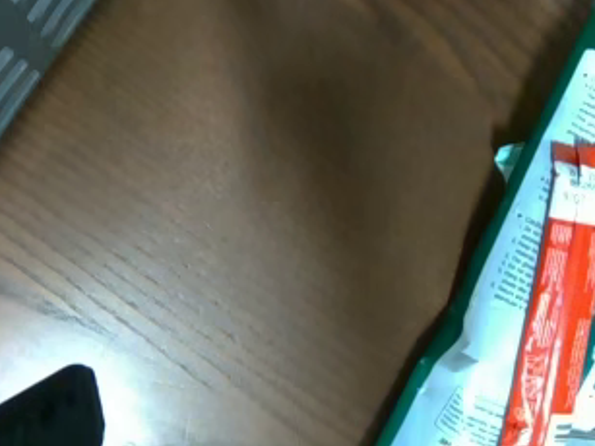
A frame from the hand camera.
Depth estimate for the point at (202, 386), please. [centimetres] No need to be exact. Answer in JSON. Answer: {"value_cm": 28}
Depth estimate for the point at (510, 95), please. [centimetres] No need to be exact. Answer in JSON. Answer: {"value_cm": 29}
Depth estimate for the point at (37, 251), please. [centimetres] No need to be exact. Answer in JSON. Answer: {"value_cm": 27}
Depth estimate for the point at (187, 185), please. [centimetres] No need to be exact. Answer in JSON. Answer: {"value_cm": 28}
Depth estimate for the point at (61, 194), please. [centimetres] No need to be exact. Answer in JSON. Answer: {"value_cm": 27}
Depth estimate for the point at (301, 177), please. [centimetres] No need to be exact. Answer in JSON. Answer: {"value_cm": 28}
